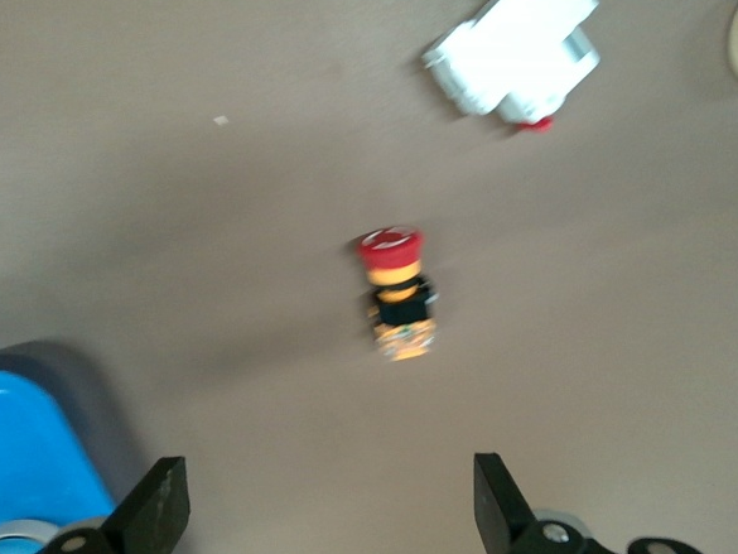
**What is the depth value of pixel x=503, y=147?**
Estimated at 30.1 cm.

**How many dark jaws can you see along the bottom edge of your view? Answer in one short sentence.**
Two dark jaws are visible along the bottom edge.

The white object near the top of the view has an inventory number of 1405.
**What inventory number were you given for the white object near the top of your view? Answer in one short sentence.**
The white object's inventory number is 1405.

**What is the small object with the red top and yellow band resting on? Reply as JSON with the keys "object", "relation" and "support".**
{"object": "small object with red top and yellow band", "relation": "on", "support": "plain grey-brown surface"}

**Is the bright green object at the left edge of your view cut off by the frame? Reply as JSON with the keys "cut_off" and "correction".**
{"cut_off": true, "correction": "The object at the left edge is bright blue, not green."}

